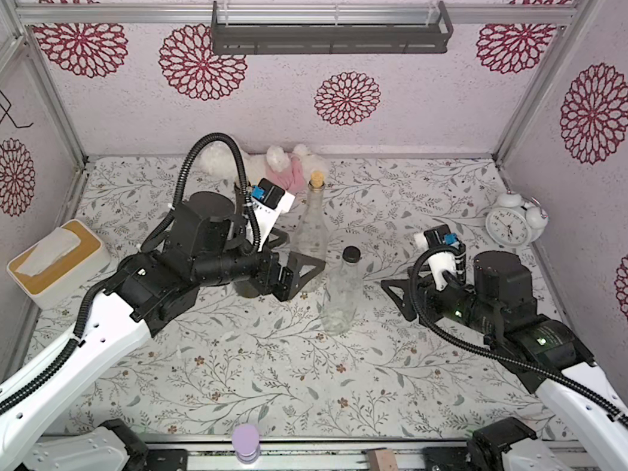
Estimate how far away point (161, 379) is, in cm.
86.0
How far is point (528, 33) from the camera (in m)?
1.006
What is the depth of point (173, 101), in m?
1.149
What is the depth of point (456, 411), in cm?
82.3
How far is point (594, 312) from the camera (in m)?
0.947
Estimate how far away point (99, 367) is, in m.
0.462
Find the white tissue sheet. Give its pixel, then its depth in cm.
(55, 244), 98.9 cm
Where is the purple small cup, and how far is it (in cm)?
(246, 437), 70.6 cm
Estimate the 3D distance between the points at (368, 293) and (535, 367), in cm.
47.6
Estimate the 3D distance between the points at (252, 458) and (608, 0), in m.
1.107
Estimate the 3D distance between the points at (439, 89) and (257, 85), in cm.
46.1
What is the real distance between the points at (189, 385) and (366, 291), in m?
0.420
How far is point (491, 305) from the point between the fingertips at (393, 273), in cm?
19.9
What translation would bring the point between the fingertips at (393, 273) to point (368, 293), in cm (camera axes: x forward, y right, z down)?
20.9, 0.4, 7.9
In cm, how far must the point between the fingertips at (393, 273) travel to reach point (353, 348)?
22.7
